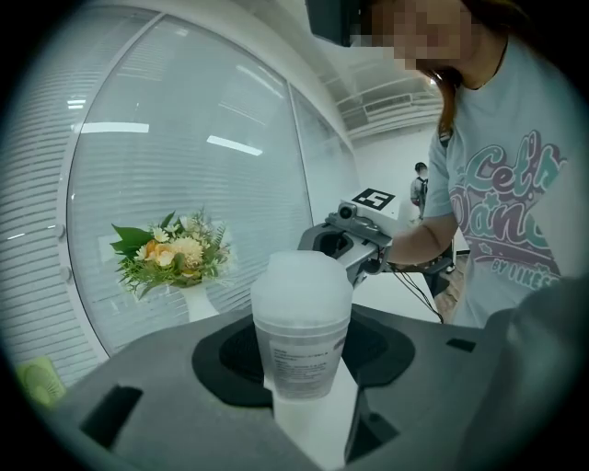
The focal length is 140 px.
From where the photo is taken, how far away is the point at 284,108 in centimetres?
78.7

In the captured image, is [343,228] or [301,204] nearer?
[343,228]

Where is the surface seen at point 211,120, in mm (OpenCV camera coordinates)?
(-341, -455, 399)

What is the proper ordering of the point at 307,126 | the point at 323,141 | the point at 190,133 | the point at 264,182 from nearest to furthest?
the point at 190,133 < the point at 264,182 < the point at 307,126 < the point at 323,141

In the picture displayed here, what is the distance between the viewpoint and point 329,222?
0.706ft

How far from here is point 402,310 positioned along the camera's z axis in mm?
329

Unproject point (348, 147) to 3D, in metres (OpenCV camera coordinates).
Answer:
(0.916, -1.621, 2.229)

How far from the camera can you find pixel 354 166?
2.463 metres

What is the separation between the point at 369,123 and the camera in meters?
2.004

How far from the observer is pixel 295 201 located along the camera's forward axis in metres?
0.807

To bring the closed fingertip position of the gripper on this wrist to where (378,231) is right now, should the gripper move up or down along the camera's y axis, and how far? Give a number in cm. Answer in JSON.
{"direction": "up", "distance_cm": 5.9}

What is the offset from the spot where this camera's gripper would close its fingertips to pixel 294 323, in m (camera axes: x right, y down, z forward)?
(-0.010, -0.012, -0.051)

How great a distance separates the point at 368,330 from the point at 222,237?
0.295 m

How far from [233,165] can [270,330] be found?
0.592 meters

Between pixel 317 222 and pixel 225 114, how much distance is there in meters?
0.816

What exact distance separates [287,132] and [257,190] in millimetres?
542

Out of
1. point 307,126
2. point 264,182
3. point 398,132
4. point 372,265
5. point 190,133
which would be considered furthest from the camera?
point 398,132

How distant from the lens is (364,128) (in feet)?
6.821

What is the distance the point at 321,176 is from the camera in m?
1.133

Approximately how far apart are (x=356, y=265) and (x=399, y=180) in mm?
3024

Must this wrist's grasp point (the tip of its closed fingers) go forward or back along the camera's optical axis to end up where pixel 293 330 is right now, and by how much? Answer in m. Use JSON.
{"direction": "back", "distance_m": 0.051}

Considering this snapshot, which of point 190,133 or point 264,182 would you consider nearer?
point 190,133

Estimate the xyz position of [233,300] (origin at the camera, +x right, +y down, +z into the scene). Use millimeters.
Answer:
(-235, 234, 452)

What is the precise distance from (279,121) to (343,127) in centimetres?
216.4

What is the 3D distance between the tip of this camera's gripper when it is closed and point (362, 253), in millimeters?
84

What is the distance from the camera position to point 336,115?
1878 millimetres

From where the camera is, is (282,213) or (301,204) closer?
(282,213)
